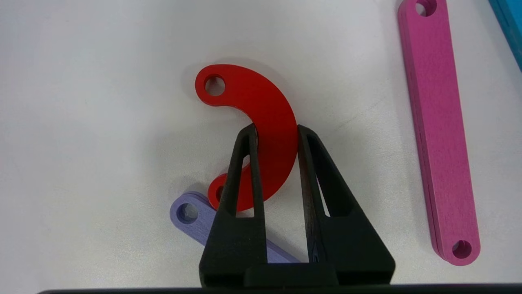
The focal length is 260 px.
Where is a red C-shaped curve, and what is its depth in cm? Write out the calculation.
Location: (253, 95)
Opposite edges: (221, 64), (289, 172)
Apparent span = √((289 - 221)² + (172 - 64)²) = 128 px
True span ≈ 5.6 cm
Distance = focal length · true span / apparent span = 260 · 5.6 / 128 = 11.4 cm
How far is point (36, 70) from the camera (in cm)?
12.9
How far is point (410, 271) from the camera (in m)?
0.130
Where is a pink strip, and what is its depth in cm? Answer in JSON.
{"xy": [425, 30], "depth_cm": 11.4}
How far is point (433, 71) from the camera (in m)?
0.115
